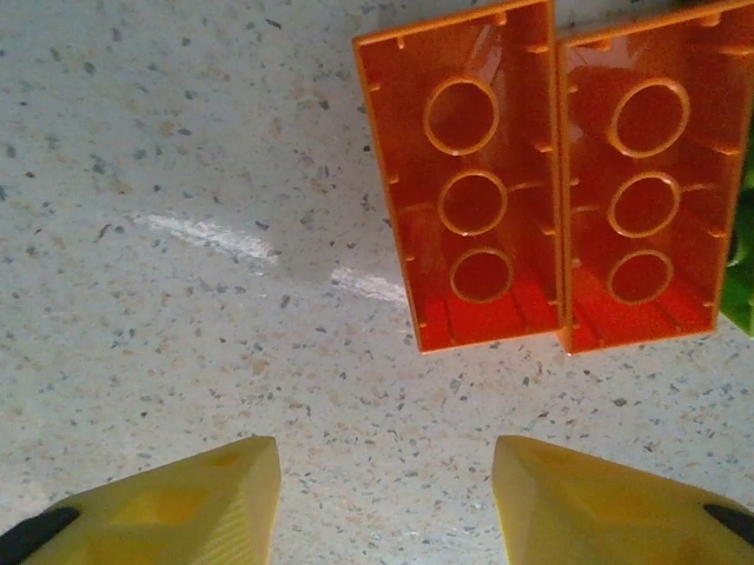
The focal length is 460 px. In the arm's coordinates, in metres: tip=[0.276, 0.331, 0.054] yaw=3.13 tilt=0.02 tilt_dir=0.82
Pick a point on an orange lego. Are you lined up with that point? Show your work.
Orange lego: at (460, 85)
Where the gripper would land: (386, 343)
Gap right in the picture: about 0.014 m
Gap up in the picture: about 0.068 m
Picture right, in the arm's axes = (cos(yaw), sin(yaw)) = (cos(3.13), sin(3.13)) = (-1.000, 0.012)
Picture up, in the arm's axes = (-sin(yaw), cos(yaw)) = (-0.012, -1.000)
Move = gap right * picture right + gap up * picture up = 0.014 * (-1.000, 0.012) + 0.068 * (-0.012, -1.000) = (-0.015, -0.068) m
Target = tip + move = (0.276, 0.331) + (-0.015, -0.068) = (0.261, 0.263) m
Distance to move = sqrt((-0.015)^2 + (-0.068)^2) = 0.070 m
Lined up (within 0.02 m)? 0.070 >= 0.02, so no
